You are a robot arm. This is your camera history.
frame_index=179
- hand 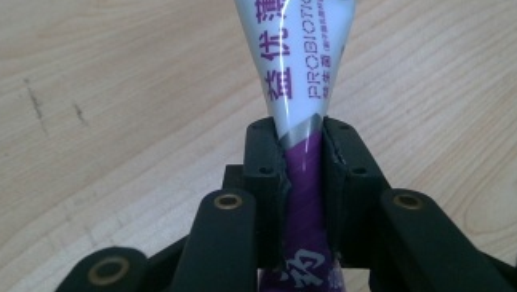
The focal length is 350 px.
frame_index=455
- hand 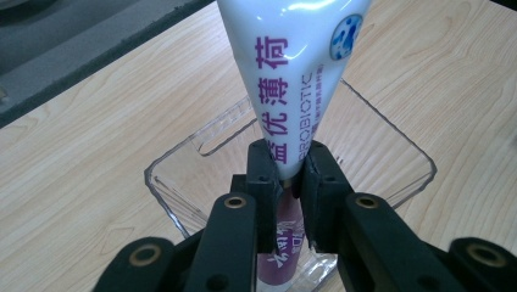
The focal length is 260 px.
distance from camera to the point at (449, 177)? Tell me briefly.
The depth of the point at (449, 177) is 9.1 inches.
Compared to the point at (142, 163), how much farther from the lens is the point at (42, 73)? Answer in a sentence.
Subtracting the depth of the point at (142, 163) from that of the point at (42, 73) gives 34.7 inches.
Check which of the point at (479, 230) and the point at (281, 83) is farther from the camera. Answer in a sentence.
Of the point at (479, 230) and the point at (281, 83), the one with the larger depth is the point at (479, 230).
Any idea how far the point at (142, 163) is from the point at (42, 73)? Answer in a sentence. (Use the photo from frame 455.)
The straight-line distance between the point at (142, 163) and the point at (42, 73) is 49.0 inches.
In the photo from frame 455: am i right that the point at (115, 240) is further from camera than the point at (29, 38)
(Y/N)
N
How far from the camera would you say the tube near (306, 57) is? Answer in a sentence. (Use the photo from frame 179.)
The camera sees the tube near (306, 57) at a depth of 3.3 inches.
